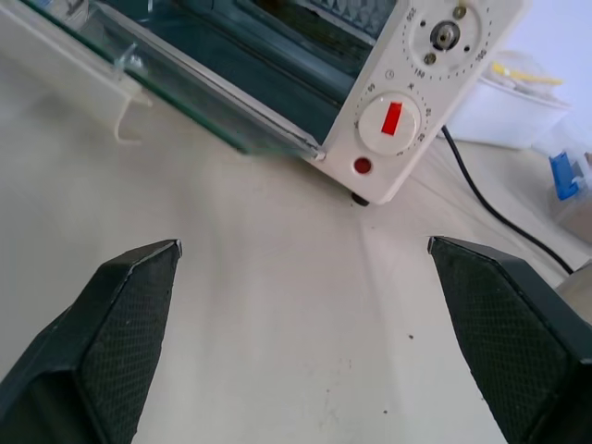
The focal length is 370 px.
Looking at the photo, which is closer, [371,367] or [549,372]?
[549,372]

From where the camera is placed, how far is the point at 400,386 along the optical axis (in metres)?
0.201

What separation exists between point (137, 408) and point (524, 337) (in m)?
0.076

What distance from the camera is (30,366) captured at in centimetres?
5.5

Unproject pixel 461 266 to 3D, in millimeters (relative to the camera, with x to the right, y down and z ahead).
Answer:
(41, 11, 88)

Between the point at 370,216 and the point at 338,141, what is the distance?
0.078m

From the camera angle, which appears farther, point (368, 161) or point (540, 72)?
point (540, 72)

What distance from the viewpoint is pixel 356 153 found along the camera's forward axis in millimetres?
277

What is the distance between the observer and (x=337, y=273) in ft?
0.846

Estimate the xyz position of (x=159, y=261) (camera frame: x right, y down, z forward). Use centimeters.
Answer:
(-3.2, 1.0, 8.8)

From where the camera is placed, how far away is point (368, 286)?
0.257 meters

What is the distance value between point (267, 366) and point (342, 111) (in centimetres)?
18.6

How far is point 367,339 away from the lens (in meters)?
0.219

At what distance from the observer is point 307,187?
1.057 feet

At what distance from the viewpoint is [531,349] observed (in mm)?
63

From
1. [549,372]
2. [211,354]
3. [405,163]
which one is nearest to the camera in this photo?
[549,372]

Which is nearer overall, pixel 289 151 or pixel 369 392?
pixel 369 392

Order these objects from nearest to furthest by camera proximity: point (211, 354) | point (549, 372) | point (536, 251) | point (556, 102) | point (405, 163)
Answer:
1. point (549, 372)
2. point (211, 354)
3. point (405, 163)
4. point (536, 251)
5. point (556, 102)

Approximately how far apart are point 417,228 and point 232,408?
229 millimetres

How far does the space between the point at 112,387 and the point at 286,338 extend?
0.148m

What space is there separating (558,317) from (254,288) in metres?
0.176

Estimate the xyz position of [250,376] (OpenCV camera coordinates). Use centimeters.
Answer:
(-2.0, 7.8, 18.2)

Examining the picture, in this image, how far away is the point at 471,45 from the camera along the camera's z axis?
0.218 m
